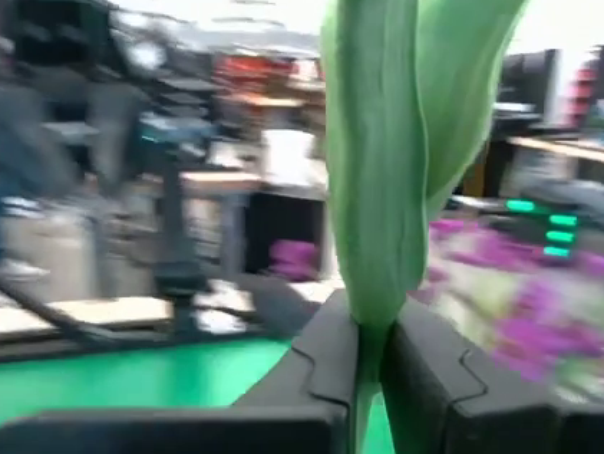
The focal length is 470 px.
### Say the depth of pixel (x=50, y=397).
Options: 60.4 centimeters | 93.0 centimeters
60.4 centimeters

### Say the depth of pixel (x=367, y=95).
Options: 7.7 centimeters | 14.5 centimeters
7.7 centimeters

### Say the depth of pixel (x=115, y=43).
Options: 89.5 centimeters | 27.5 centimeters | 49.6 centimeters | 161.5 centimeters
27.5 centimeters

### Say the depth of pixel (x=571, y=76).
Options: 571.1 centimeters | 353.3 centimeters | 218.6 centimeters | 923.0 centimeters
353.3 centimeters

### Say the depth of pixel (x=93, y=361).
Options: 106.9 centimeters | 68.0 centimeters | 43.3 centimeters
68.0 centimeters

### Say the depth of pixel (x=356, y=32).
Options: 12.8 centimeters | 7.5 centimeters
7.5 centimeters

